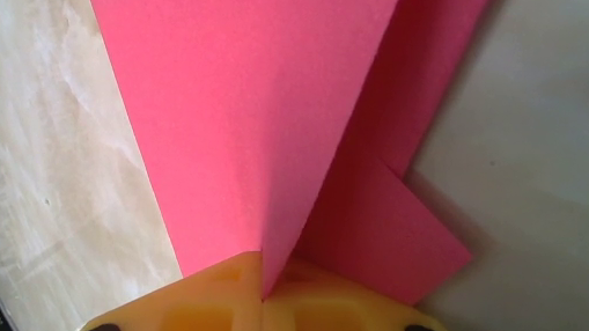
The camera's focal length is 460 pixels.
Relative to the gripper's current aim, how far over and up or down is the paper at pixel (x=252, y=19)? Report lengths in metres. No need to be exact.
left 0.00, up 0.05
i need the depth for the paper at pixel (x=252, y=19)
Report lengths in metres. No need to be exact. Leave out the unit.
0.08
